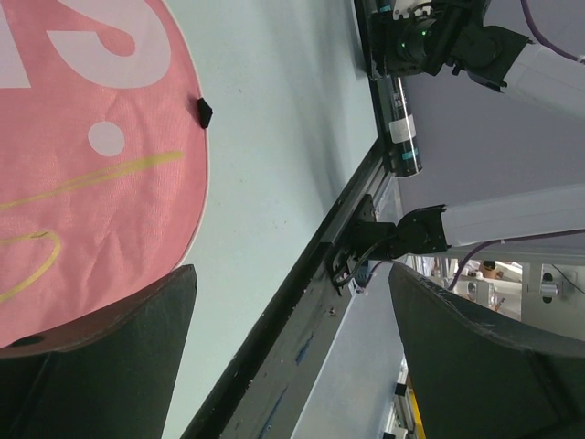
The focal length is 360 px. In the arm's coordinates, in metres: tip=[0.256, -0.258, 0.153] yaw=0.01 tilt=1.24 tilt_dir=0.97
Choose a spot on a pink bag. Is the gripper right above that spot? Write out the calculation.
Pink bag: at (104, 141)
Where the gripper would land: (116, 253)
Gap right in the picture: about -0.007 m
Gap up in the picture: about 0.066 m
Picture right, in the arm's axes = (cos(yaw), sin(yaw)) = (cos(0.01), sin(0.01)) = (1.000, 0.010)
Picture up, in the arm's axes = (-sin(yaw), cos(yaw)) = (-0.010, 1.000)
Move = gap right * picture right + gap up * picture up = -0.007 * (1.000, 0.010) + 0.066 * (-0.010, 1.000) = (-0.008, 0.066) m
New position = tip + move = (0.256, -0.258) + (-0.008, 0.066) = (0.248, -0.192) m
Distance to move = sqrt((-0.008)^2 + 0.066^2) = 0.066 m
Lined up (within 0.02 m)? 0.066 >= 0.02, so no
